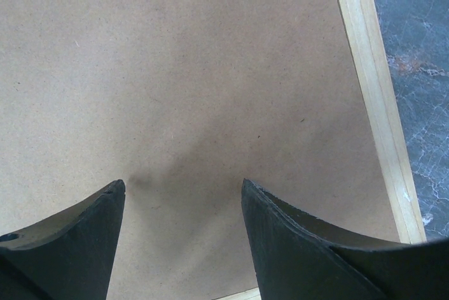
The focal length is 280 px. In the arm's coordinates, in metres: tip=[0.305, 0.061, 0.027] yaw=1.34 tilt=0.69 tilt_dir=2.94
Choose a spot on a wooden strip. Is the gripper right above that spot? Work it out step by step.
Wooden strip: pixel (359, 12)
Going straight down, the gripper lands at: (183, 177)
Offset right in the picture ≈ 0.093 m
Offset up in the picture ≈ 0.091 m
Picture right, in the arm's axes = (cos(yaw), sin(yaw)) = (cos(1.34), sin(1.34)) = (0.229, 0.973)
Picture up, in the arm's axes = (-sin(yaw), cos(yaw)) = (-0.973, 0.229)
Move = offset right * picture right + offset up * picture up = 0.093 * (0.229, 0.973) + 0.091 * (-0.973, 0.229) = (-0.067, 0.111) m
Goal = tip + move = (0.305, 0.061) + (-0.067, 0.111) = (0.238, 0.172) m
Length of the move = sqrt((-0.067)^2 + 0.111^2) = 0.130 m
Lined up (within 0.02 m)? 0.130 >= 0.02, so no
